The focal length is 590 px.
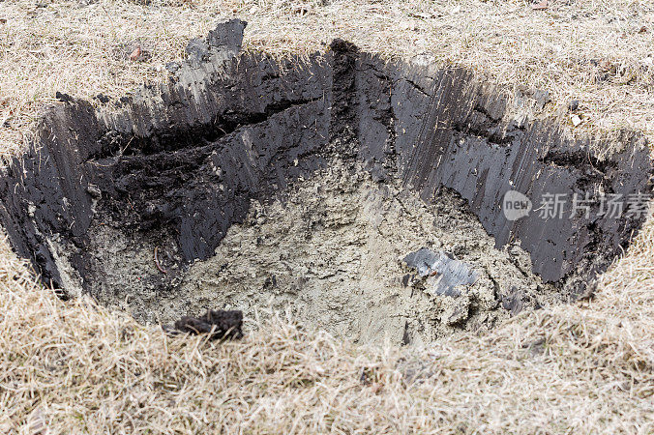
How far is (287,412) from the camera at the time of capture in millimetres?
2326

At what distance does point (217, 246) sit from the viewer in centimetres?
456

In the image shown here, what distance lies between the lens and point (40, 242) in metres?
3.51

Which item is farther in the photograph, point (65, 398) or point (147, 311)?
point (147, 311)

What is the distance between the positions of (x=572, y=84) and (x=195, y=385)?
3144mm

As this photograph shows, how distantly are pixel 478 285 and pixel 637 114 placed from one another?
1.51m

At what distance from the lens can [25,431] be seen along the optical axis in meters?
2.31

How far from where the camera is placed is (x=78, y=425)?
233cm

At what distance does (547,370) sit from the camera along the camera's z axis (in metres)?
2.47

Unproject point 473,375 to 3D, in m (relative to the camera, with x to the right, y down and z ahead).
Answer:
(0.62, 0.67, 2.48)

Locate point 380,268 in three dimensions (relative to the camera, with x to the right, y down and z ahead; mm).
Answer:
(429, 405, 4682)

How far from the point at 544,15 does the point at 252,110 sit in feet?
8.39

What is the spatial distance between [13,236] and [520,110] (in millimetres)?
3192

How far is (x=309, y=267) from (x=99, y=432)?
2.62 metres

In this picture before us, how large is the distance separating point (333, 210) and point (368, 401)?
2605 mm

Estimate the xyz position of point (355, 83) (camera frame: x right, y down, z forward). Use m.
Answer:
(0.23, -1.06, 4.63)

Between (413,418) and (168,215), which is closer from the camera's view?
(413,418)

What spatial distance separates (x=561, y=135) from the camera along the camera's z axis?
3715mm

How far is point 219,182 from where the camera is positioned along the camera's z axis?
445 cm

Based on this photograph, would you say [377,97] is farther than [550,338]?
Yes

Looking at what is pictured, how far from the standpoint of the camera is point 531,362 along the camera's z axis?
2.52 m
